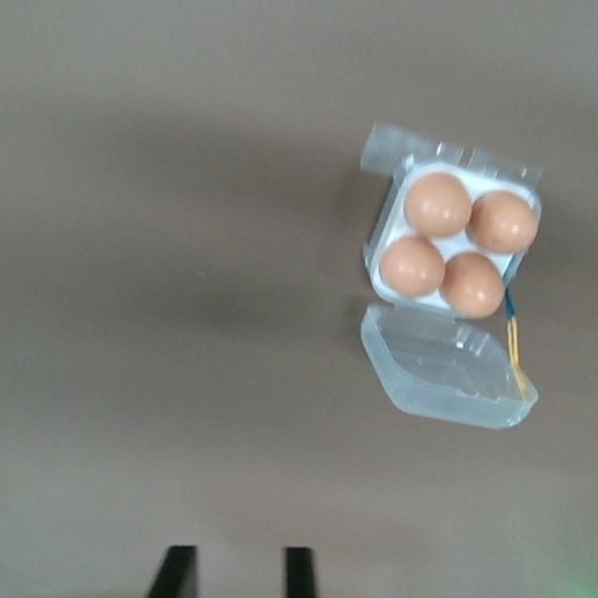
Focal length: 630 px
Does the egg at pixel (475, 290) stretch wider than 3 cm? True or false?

true

